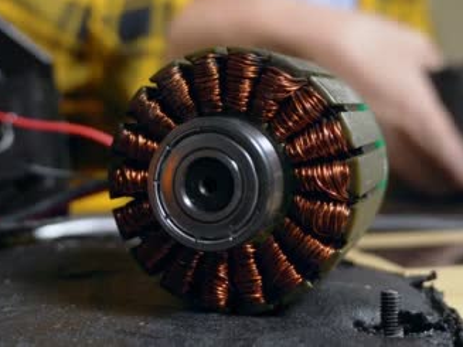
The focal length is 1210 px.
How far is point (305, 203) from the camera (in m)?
0.30
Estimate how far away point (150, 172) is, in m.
0.30
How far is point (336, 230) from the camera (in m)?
0.30
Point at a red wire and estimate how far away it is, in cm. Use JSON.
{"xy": [46, 125], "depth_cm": 39.8}
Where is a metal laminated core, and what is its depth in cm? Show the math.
Location: (245, 176)
Opposite edges: (118, 224), (378, 128)
Span in pixels = √((378 − 118)² + (224 − 128)²) = 277 px
Actual span ≈ 6.9 cm
Distance from the camera = focal length × actual span ÷ span in pixels = 1210 × 6.9 ÷ 277 = 30.1 cm
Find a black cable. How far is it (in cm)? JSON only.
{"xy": [57, 200], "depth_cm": 37.1}
